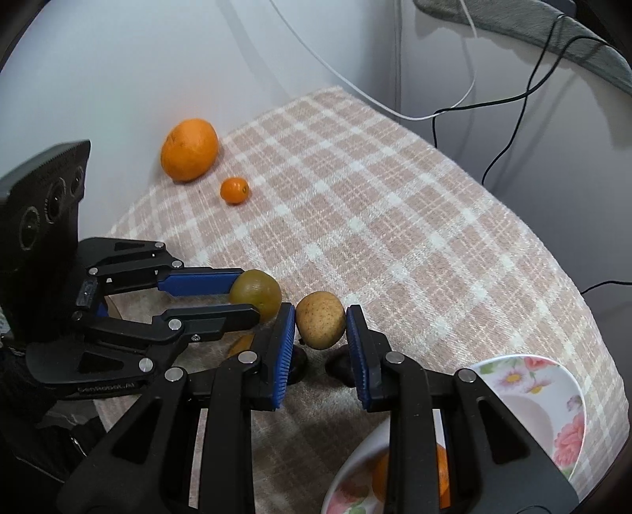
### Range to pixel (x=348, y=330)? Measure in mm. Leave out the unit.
109

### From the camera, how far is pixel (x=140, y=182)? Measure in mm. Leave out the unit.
251

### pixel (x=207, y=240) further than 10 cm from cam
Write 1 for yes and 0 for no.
1

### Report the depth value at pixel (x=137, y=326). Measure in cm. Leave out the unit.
9.2

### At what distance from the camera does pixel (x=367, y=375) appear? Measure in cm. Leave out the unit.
7.2

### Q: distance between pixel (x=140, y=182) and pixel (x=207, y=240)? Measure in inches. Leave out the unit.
6.7

